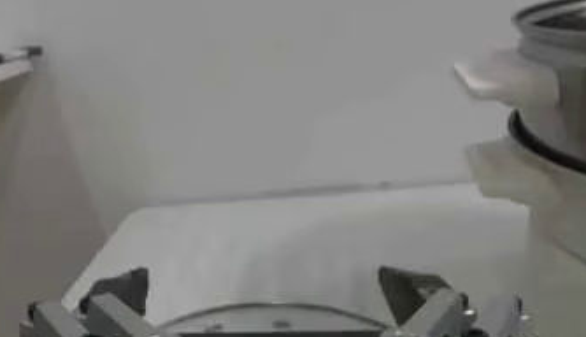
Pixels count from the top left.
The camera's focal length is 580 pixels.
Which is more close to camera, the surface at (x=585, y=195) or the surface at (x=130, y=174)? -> Looking at the surface at (x=585, y=195) and the surface at (x=130, y=174), the camera sits closer to the surface at (x=585, y=195).
